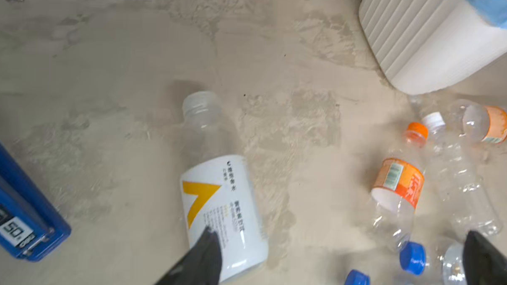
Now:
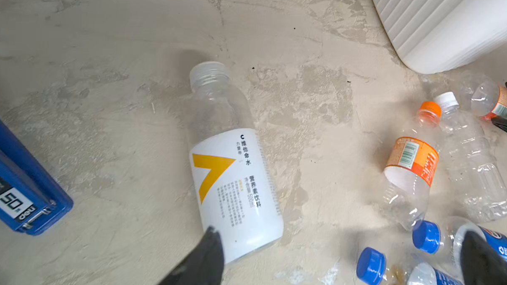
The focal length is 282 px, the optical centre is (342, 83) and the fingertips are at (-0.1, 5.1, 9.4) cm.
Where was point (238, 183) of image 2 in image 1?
[223, 208]
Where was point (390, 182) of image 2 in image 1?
[377, 204]
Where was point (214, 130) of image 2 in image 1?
[204, 157]
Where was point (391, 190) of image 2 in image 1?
[377, 212]
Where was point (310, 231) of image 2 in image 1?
[298, 254]
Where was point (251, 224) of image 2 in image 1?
[235, 248]
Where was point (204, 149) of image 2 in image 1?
[193, 176]
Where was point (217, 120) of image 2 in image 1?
[207, 147]
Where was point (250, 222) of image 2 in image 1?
[235, 246]
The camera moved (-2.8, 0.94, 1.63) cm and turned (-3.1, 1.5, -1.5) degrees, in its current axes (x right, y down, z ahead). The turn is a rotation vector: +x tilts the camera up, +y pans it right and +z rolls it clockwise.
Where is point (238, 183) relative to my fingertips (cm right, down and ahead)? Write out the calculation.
Match in image 1: (223, 208)
Lens distortion: small
Corrected for the turn = (223, 208) rotated by (3.1, -1.5, 1.5) degrees = (214, 188)
Shift in x = 214 − 238 = -24 px
Pixels from centre = 214 − 342 = -128 px
Depth = (focal length × move right − pixels from centre × move ahead) ÷ shift = (282 × (-2.8) − (-128) × 1.63) ÷ (-24) = (-789.6 − (-208.64)) ÷ (-24) = -580.96 ÷ (-24) = 24.2 cm
Right of the camera ≈ -8.9 cm
Down from the camera ≈ 8.1 cm
From the fingertips = (right, down, depth) − fingertips = (-8.9, 8.1, 24.2) − (-0.1, 5.1, 9.4) = (-8.8, 3.0, 14.8) cm
Between the fingers? no
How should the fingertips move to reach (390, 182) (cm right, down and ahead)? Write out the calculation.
Match in image 1: (377, 204)
Lens distortion: small
Corrected for the turn = (377, 204) rotated by (3.1, -1.5, 1.5) degrees = (366, 187)
Shift in x = 366 − 390 = -24 px
Pixels from centre = 366 − 342 = 24 px
Depth = (focal length × move right − pixels from centre × move ahead) ÷ shift = (282 × (-2.8) − 24 × 1.63) ÷ (-24) = (-789.6 − 39.12) ÷ (-24) = -828.72 ÷ (-24) = 34.5 cm
Right of the camera ≈ 5.9 cm
Down from the camera ≈ 11.5 cm
From the fingertips = (right, down, depth) − fingertips = (5.9, 11.5, 34.5) − (-0.1, 5.1, 9.4) = (6.0, 6.4, 25.1) cm
Between the fingers? no
